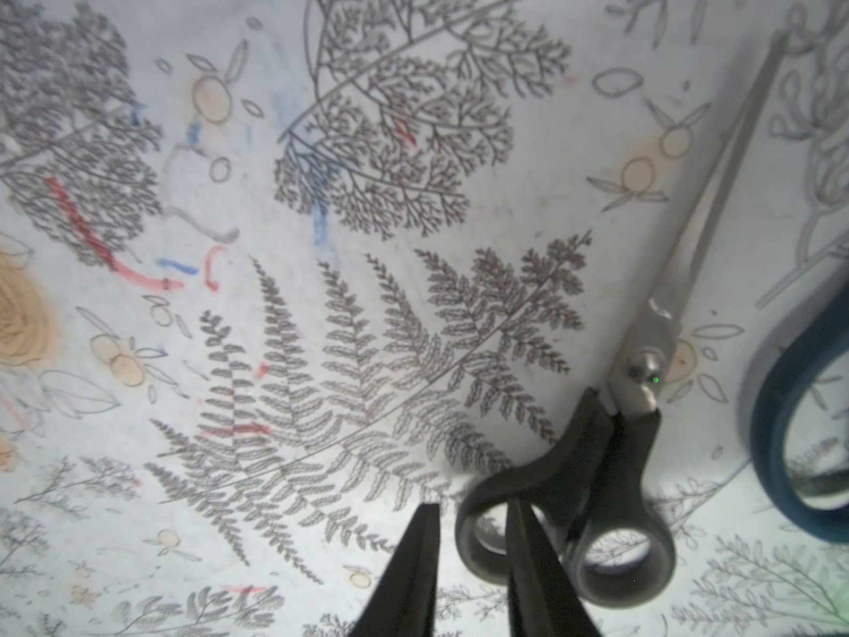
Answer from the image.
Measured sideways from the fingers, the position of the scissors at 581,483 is 2.9 centimeters to the right.
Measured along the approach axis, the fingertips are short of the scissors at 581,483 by 0.5 centimeters.
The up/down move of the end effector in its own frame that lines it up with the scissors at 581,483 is 0.8 centimeters up.
